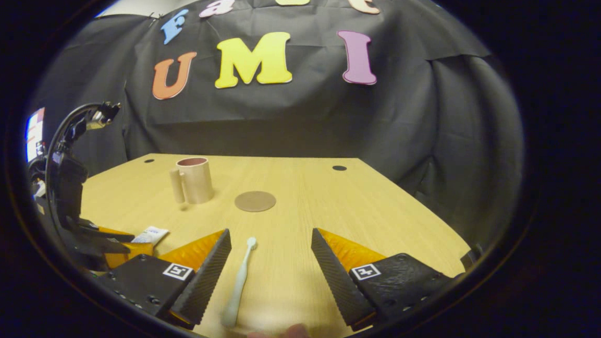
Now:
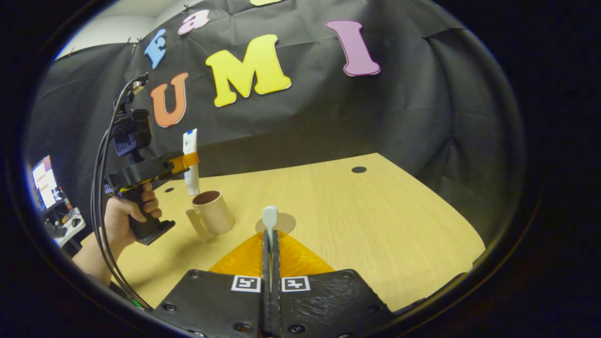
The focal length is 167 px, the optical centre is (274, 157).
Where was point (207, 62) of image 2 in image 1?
[218, 46]
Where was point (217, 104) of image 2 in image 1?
[217, 85]
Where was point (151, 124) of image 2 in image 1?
[147, 94]
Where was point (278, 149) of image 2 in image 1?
[265, 138]
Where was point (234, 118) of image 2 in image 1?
[231, 100]
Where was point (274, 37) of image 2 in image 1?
[287, 35]
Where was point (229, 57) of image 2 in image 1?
[240, 45]
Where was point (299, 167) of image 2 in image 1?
[282, 157]
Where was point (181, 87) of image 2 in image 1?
[186, 64]
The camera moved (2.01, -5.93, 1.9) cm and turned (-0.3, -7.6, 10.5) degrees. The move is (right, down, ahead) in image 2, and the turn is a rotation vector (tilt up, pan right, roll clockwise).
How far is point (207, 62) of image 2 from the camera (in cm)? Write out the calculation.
Same point in image 1: (218, 46)
Lens distortion: too large to triangulate
Estimated depth ≈ 64.9 cm
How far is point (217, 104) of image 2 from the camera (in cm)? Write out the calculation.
Same point in image 1: (217, 85)
Lens distortion: too large to triangulate
Estimated depth ≈ 68.7 cm
